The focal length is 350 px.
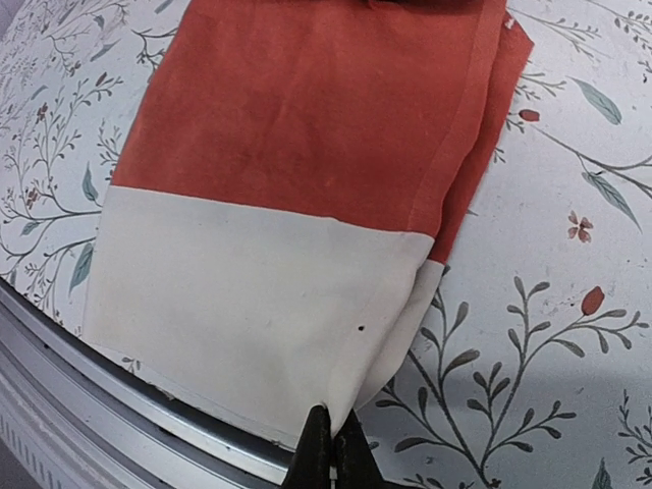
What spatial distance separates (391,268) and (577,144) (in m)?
0.085

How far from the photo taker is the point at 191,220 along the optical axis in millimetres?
137

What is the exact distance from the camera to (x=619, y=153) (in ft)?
0.316

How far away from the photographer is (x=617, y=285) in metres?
0.091

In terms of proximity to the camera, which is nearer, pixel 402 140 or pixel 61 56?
pixel 402 140

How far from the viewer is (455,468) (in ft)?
0.315

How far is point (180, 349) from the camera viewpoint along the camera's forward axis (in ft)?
0.425

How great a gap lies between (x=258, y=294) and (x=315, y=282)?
0.022 m

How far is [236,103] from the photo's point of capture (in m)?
0.140

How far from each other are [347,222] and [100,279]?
12.7 centimetres

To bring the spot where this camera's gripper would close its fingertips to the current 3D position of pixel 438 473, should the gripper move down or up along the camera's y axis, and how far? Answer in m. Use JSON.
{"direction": "down", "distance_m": 0.027}

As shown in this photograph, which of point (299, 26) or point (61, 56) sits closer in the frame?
point (299, 26)

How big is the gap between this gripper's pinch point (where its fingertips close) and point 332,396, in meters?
0.014

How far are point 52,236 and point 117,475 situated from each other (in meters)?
0.142

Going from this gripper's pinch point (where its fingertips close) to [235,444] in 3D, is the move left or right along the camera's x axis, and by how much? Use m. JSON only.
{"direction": "left", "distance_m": 0.037}

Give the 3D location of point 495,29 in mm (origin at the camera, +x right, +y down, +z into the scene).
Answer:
(69, -88, 113)

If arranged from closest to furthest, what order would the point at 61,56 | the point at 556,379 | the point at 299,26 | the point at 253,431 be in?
1. the point at 556,379
2. the point at 253,431
3. the point at 299,26
4. the point at 61,56

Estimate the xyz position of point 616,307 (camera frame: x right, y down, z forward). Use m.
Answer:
(0.100, 0.022, 0.090)

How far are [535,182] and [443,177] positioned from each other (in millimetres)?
34

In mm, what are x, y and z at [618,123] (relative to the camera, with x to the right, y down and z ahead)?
(115, -47, 98)

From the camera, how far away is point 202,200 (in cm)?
13.7

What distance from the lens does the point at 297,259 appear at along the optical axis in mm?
122

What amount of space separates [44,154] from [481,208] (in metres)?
0.270

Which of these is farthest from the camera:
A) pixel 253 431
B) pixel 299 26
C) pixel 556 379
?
pixel 299 26

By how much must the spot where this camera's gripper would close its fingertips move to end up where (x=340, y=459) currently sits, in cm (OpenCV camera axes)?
(0.2, -0.4, -2.6)

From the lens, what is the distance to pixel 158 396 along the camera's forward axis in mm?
129
